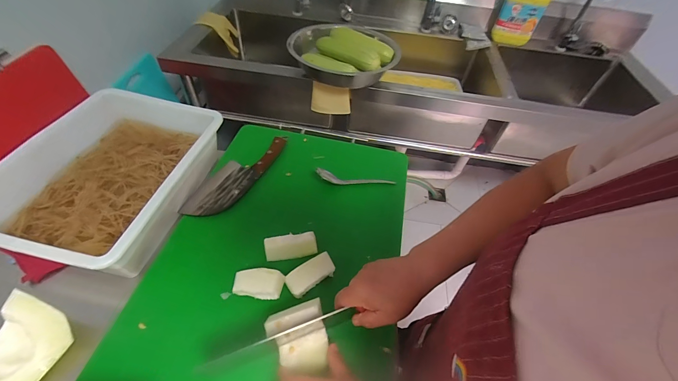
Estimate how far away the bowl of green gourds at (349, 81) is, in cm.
92.8
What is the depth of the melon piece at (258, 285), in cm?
46.2
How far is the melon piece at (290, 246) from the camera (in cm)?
51.8
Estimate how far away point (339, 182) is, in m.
0.617
